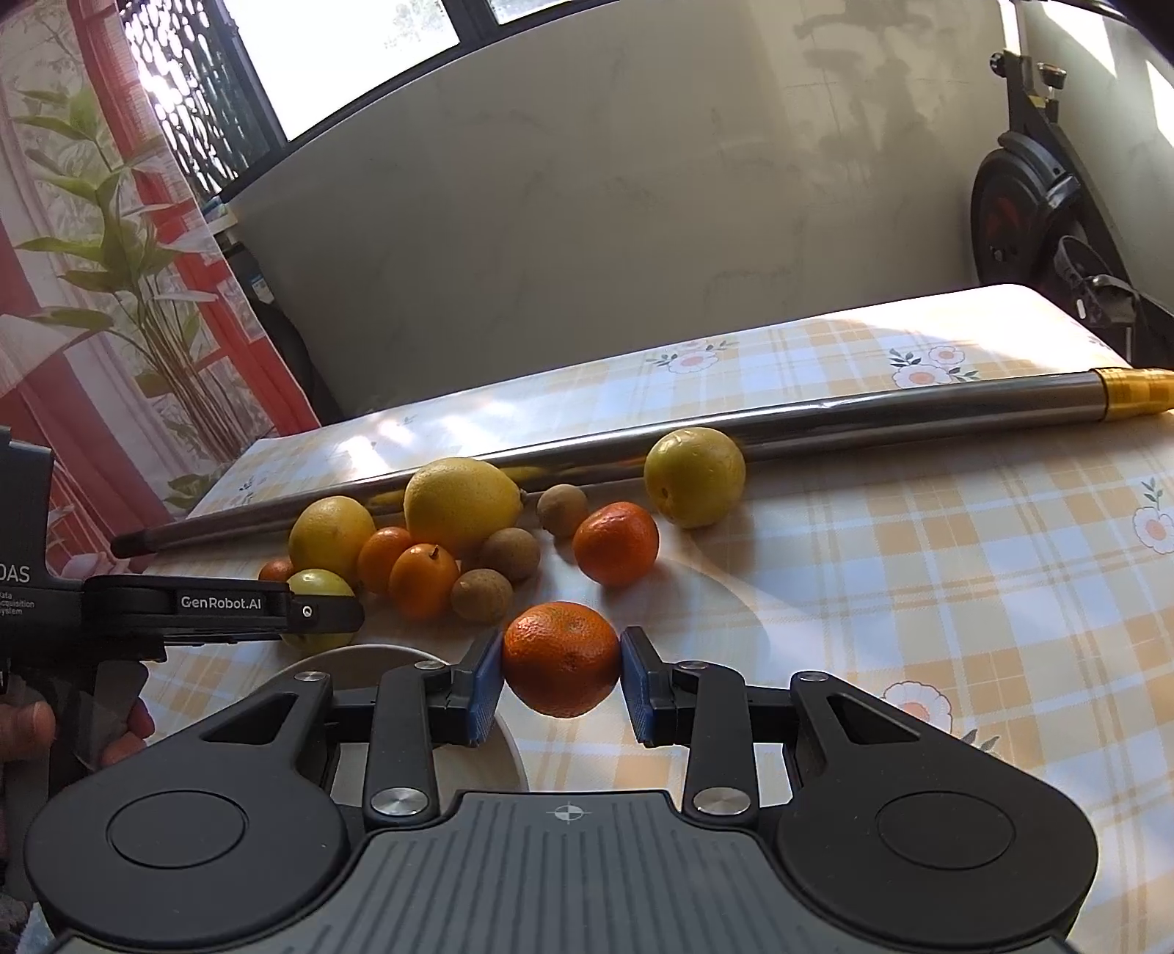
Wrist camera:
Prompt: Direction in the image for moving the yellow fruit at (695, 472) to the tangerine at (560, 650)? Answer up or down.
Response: Down

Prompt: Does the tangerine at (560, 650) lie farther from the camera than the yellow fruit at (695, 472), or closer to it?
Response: Closer

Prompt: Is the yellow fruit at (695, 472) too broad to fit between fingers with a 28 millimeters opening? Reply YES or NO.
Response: YES

